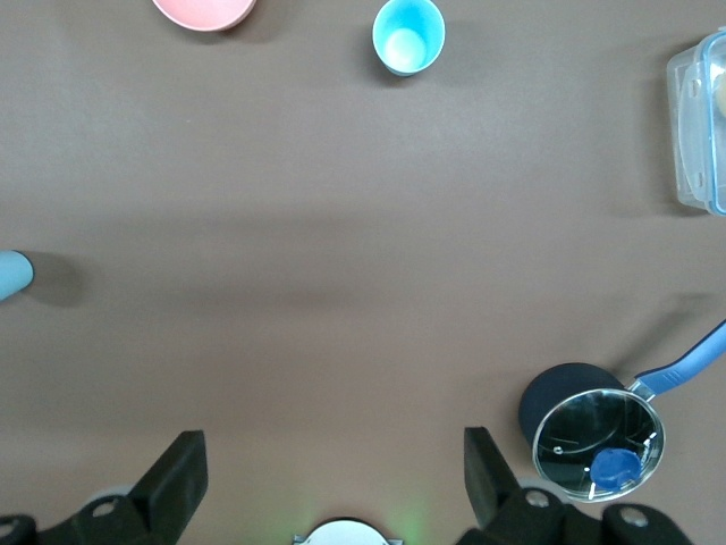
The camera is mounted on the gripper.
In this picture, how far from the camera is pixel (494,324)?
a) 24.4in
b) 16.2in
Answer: a) 24.4in
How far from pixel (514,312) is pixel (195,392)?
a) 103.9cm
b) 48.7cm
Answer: b) 48.7cm
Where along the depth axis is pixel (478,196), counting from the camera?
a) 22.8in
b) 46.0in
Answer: a) 22.8in
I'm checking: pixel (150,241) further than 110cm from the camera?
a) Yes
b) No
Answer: b) No
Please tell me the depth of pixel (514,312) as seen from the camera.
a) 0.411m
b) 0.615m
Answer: b) 0.615m
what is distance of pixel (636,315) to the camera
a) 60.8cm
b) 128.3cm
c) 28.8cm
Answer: a) 60.8cm
